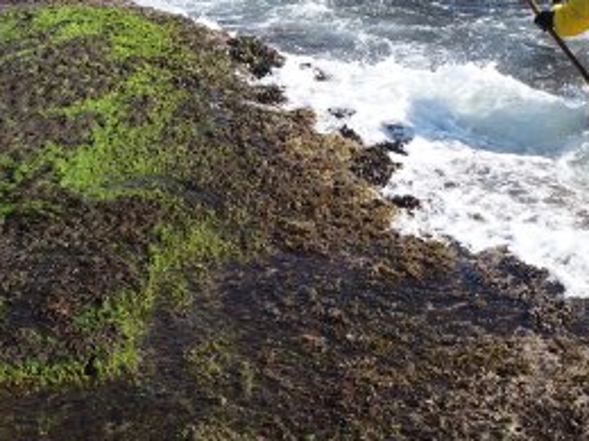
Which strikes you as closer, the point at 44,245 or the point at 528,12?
the point at 44,245

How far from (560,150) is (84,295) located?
3.86 metres

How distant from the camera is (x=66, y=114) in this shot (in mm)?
8106

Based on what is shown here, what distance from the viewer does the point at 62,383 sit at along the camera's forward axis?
513 cm

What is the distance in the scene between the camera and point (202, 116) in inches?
325

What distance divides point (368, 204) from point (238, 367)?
201cm

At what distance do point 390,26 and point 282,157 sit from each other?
14.2 ft

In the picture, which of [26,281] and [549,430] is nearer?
[549,430]

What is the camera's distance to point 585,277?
6082 millimetres

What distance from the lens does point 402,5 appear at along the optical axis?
39.9 ft

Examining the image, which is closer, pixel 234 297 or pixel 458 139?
pixel 234 297

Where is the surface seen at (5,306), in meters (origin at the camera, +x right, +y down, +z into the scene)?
(-1.53, 0.46, 5.71)

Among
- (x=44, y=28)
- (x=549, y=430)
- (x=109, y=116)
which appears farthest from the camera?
(x=44, y=28)

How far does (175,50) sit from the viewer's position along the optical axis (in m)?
9.61

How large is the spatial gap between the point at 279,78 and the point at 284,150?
6.35 feet

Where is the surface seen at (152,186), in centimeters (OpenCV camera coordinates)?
(-93, -23, 710)

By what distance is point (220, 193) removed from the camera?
6996 mm

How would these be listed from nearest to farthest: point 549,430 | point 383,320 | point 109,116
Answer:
point 549,430 < point 383,320 < point 109,116

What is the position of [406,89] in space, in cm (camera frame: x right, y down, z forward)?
(98, -114, 906)

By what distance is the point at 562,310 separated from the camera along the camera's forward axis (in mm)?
5741

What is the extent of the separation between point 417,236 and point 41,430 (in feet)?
8.90

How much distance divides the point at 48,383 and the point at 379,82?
5031 millimetres

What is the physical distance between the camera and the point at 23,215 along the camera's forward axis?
6613 mm
